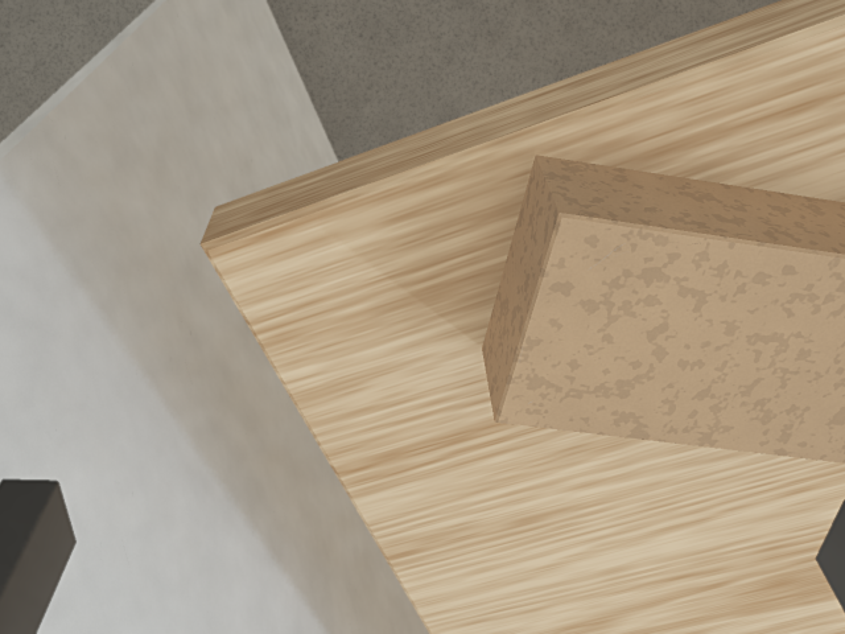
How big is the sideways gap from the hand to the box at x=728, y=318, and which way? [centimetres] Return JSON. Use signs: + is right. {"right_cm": 8.1}
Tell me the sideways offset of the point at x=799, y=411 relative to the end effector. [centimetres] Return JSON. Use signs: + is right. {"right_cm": 11.0}
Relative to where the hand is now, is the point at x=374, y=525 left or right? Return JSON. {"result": "left"}
